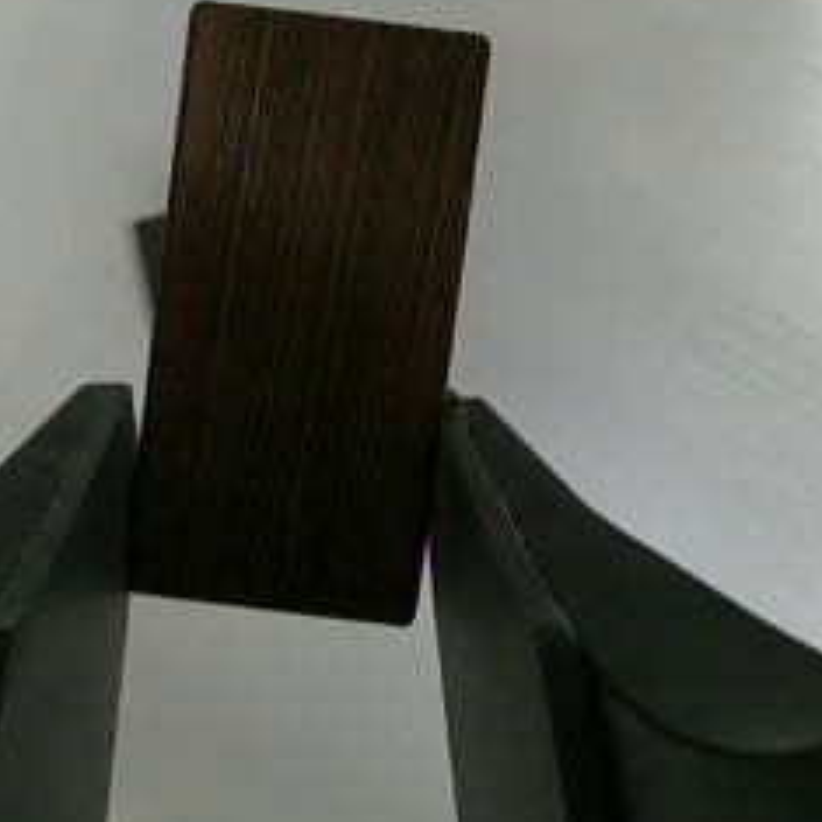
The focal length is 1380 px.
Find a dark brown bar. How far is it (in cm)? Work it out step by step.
Position in the image: (323, 148)
Opposite edges: (268, 605), (342, 19)
Apparent span = √((342 - 268)² + (605 - 19)²) = 591 px
Real span ≈ 5.8 cm
Distance from the camera = focal length × real span / apparent span = 1380 × 5.8 / 591 = 13.5 cm
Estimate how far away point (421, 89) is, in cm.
13.3
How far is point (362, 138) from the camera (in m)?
0.133
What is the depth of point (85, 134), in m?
0.365
